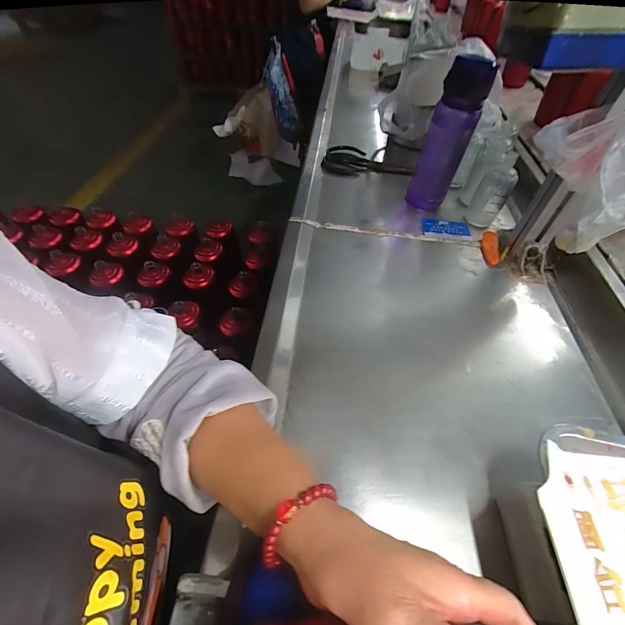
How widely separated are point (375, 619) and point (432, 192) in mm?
601

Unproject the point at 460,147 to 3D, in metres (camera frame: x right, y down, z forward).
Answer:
(0.235, -0.263, 0.518)

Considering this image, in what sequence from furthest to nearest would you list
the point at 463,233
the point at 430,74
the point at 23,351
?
the point at 430,74
the point at 463,233
the point at 23,351

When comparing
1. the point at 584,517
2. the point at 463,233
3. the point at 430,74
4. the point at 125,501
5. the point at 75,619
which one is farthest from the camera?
the point at 430,74

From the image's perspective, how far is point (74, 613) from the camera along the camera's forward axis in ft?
0.51

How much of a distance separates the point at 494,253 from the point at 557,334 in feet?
0.52

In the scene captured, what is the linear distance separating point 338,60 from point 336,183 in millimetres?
1040

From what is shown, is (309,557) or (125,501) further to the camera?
(125,501)

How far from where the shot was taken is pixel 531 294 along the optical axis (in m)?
0.50

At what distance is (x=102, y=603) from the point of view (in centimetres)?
16.8

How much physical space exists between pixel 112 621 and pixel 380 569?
14.3 cm

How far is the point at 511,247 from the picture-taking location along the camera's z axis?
1.795ft

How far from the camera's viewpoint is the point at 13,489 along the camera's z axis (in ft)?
0.49

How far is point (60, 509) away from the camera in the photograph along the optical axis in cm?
16.5

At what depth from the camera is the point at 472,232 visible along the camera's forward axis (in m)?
0.59

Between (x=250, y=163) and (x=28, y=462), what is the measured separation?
2036 mm

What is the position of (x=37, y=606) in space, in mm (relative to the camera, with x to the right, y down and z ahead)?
(-116, 123, 136)

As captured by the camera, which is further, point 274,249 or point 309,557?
point 274,249

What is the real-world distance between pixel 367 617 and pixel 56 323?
0.23 meters

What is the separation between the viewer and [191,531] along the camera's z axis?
12.50 inches

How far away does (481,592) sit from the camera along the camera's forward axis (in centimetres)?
17.6

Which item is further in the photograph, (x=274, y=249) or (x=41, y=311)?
(x=274, y=249)

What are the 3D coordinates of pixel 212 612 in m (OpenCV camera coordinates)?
(-0.071, 0.214, 0.232)
